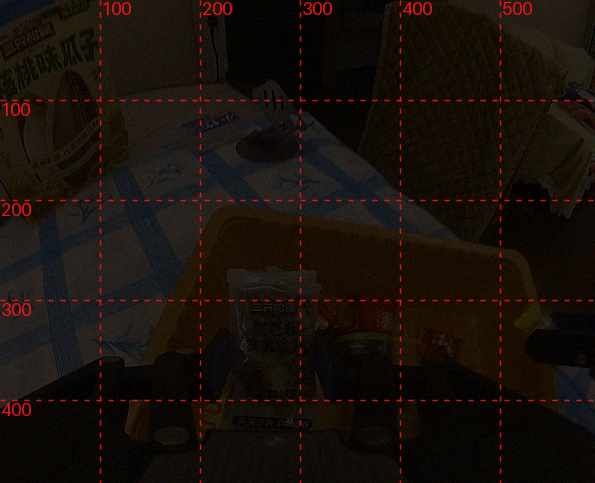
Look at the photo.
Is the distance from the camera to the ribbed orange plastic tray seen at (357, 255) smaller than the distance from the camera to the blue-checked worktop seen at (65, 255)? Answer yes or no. Yes
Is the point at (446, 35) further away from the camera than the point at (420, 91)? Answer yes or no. No
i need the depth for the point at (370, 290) 29.2 centimeters
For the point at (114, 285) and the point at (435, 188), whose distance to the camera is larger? The point at (435, 188)
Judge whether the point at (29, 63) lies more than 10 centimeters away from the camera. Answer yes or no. Yes
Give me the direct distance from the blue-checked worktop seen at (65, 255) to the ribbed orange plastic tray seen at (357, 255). 30.6 centimeters
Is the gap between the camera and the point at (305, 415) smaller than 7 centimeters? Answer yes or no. No
